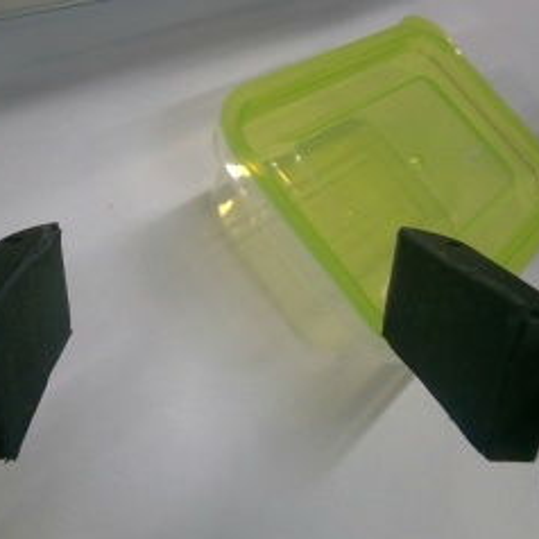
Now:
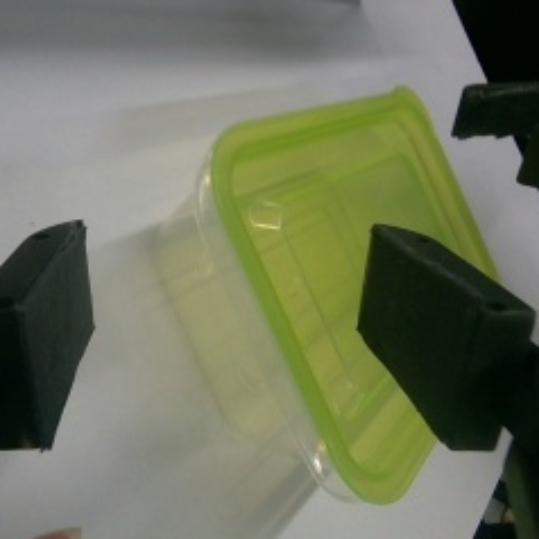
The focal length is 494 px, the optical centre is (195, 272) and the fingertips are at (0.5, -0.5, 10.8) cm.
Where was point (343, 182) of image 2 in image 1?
[365, 114]
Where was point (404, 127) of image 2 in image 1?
[420, 51]
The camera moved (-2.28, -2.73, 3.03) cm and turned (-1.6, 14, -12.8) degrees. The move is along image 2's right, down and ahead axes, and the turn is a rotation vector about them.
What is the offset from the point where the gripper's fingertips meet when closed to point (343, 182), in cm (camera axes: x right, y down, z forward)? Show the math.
Match in image 1: (365, 114)
Lens distortion: small
Corrected for the turn = (365, 114) rotated by (1.6, -14, 12.8) degrees = (270, 135)
Disparity in x = 270 − 343 = -73 px
Pixels from centre = 270 − 195 = 75 px
Depth = (focal length × move right − pixels from centre × move ahead) / disparity = (494 × (-2.28) − 75 × 3.03) / (-73) = (-1126.32 − 227.25) / (-73) = -1353.57 / (-73) = 18.5 cm
Right of the camera = (x − centre x) × depth / focal length = (343 − 195) × 18.5 / 494 = 5.5 cm
Down from the camera = (y − centre y) × depth / focal length = (182 − 272) × 18.5 / 494 = -3.4 cm
From the fingertips = (right, down, depth) − fingertips = (5.5, -3.4, 18.5) − (0.5, -0.5, 10.8) = (5.0, -2.9, 7.7) cm
Would closing now pinch that exact spot? no
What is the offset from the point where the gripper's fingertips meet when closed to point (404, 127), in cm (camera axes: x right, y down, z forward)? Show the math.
Match in image 1: (420, 51)
Lens distortion: small
Corrected for the turn = (420, 51) rotated by (1.6, -14, 12.8) degrees = (329, 93)
Disparity in x = 329 − 404 = -75 px
Pixels from centre = 329 − 195 = 134 px
Depth = (focal length × move right − pixels from centre × move ahead) / disparity = (494 × (-2.28) − 134 × 3.03) / (-75) = (-1126.32 − 406.02) / (-75) = -1532.34 / (-75) = 20.4 cm
Right of the camera = (x − centre x) × depth / focal length = (404 − 195) × 20.4 / 494 = 8.6 cm
Down from the camera = (y − centre y) × depth / focal length = (127 − 272) × 20.4 / 494 = -6.0 cm
From the fingertips = (right, down, depth) − fingertips = (8.6, -6.0, 20.4) − (0.5, -0.5, 10.8) = (8.1, -5.5, 9.6) cm
Would closing now pinch that exact spot? no
